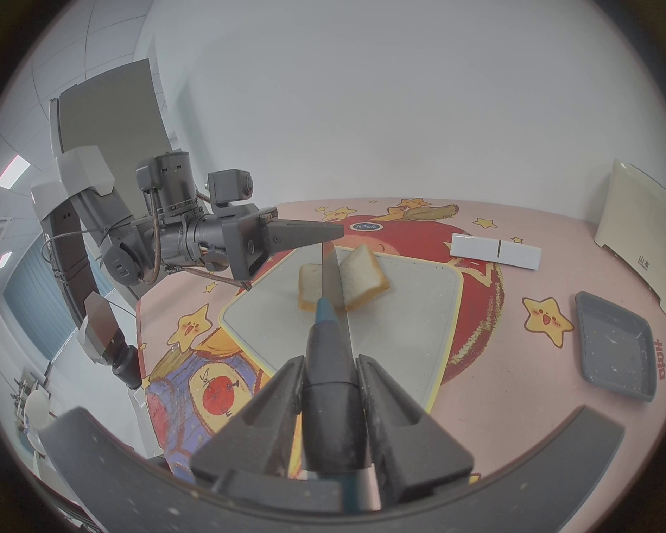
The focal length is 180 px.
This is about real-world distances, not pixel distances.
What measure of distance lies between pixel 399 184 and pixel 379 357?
0.37 metres

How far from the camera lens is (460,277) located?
16.5 cm

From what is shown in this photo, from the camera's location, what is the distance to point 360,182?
423mm

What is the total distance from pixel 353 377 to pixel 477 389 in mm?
96

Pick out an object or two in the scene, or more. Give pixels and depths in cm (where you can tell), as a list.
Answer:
- bread (361,273): 17.6 cm
- grey tray-like plate (615,347)

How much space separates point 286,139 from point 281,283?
0.45 meters

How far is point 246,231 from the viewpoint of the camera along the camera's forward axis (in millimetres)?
125

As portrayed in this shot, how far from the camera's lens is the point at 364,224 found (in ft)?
1.04

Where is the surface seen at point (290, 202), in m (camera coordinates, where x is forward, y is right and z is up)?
(0.593, -0.146, 0.217)

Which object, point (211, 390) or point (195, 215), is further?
point (195, 215)

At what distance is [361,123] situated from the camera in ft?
1.09

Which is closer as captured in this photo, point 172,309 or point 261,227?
point 261,227

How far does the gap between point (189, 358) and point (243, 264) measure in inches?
5.94

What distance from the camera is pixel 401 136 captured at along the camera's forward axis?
312 millimetres

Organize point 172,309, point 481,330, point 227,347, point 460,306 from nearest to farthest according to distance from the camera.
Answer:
point 481,330, point 460,306, point 227,347, point 172,309

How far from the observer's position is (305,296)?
17.3 centimetres

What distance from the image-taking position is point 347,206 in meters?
0.42

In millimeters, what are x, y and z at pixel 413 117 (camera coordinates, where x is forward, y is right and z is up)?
(276, 157, 291)
